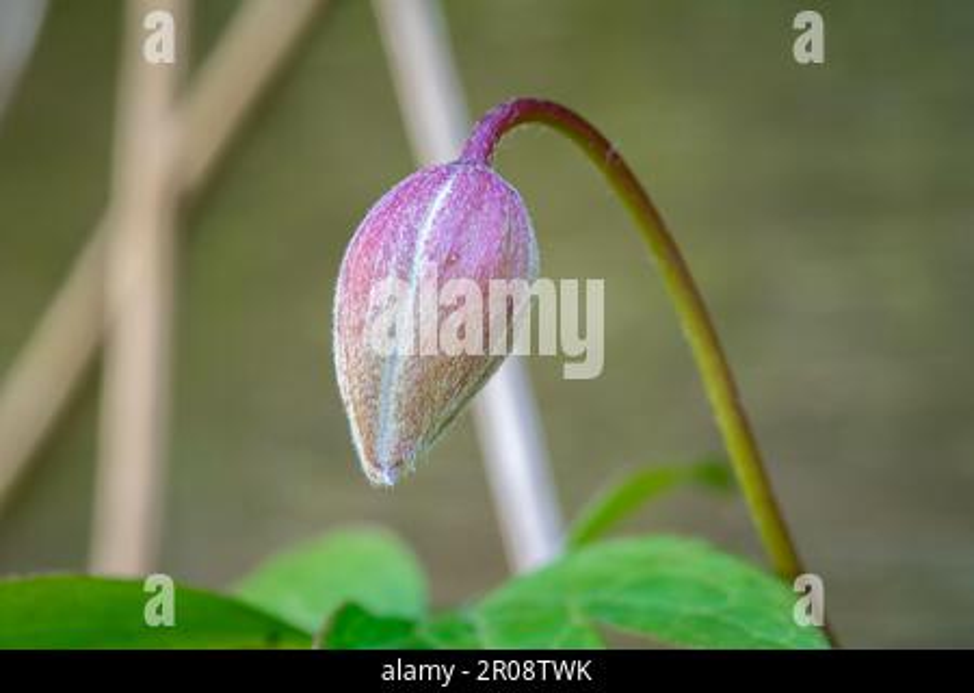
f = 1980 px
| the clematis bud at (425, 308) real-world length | 1.0 in |
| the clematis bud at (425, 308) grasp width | 0.5 in |
